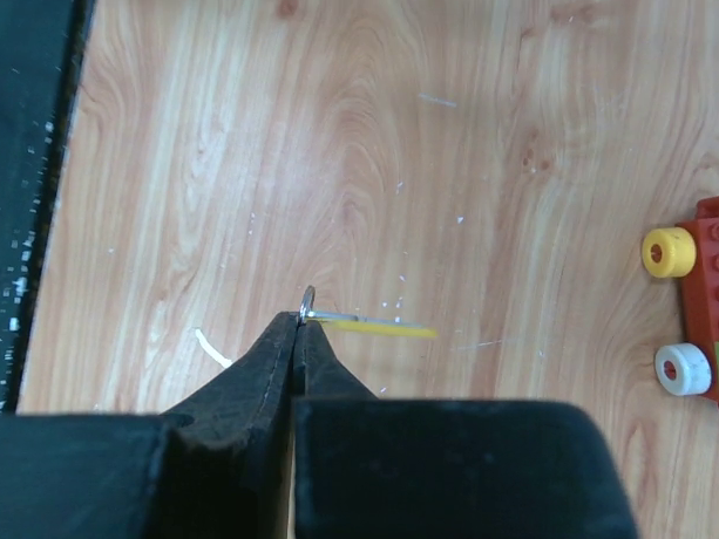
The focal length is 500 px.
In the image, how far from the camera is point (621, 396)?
0.299 metres

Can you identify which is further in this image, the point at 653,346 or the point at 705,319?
the point at 653,346

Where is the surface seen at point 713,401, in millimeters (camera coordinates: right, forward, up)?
(200, 301, -75)

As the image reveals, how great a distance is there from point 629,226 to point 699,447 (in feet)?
0.430

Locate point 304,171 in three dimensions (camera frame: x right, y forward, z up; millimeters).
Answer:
(-33, 293, 57)

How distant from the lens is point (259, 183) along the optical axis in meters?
0.291

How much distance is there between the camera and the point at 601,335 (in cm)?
29.9

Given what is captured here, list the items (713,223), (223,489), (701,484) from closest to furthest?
(223,489) → (713,223) → (701,484)

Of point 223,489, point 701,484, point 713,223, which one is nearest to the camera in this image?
point 223,489

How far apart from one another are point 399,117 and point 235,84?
0.324 feet

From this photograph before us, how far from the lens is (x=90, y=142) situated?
0.940ft

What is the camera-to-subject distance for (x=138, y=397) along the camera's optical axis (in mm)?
284

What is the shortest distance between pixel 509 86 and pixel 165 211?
0.214m

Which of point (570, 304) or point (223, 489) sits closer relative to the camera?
point (223, 489)

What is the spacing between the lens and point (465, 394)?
0.966 ft

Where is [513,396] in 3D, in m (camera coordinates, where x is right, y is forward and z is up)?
(0.087, 0.296, -0.073)

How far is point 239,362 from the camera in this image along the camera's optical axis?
10.7 centimetres

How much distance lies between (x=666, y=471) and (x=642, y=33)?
0.253m

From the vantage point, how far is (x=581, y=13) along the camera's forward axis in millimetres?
303

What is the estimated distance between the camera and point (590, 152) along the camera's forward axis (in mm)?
302

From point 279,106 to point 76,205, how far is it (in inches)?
5.29

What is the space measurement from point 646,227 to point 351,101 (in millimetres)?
185

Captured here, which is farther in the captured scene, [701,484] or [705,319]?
[701,484]
